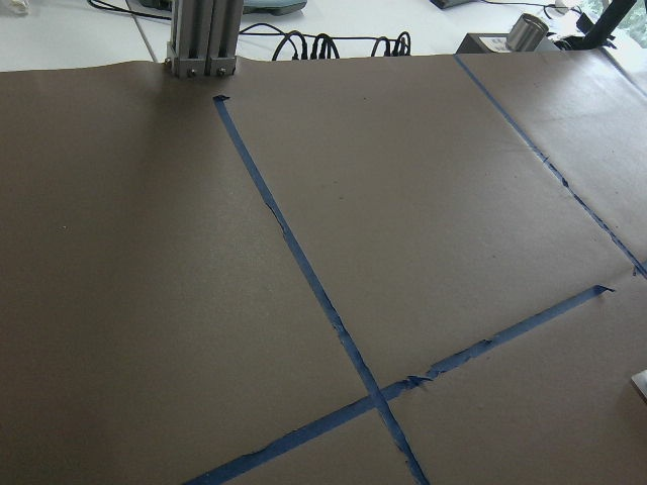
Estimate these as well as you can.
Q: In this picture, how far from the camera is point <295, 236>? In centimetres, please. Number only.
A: 42.5
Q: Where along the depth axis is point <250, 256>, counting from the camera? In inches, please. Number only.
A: 15.7
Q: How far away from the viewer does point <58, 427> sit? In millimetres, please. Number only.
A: 284
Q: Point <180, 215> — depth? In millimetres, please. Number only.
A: 400
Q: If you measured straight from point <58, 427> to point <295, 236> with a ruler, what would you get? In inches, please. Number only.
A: 9.0
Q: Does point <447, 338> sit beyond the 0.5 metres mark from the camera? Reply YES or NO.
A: NO.
